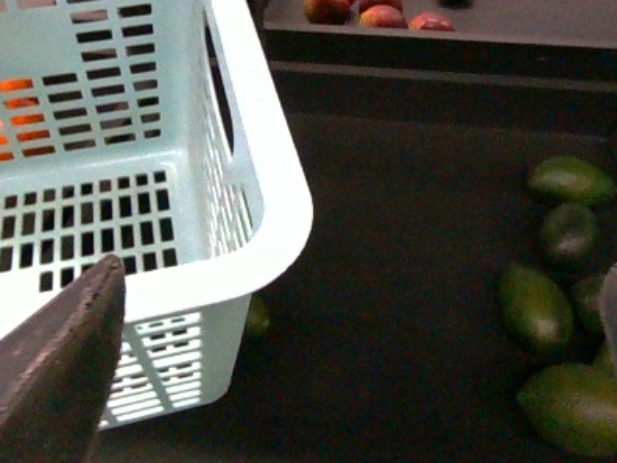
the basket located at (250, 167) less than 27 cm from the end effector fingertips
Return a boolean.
true
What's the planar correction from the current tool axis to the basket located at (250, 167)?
left: 3.2 cm and down: 6.1 cm
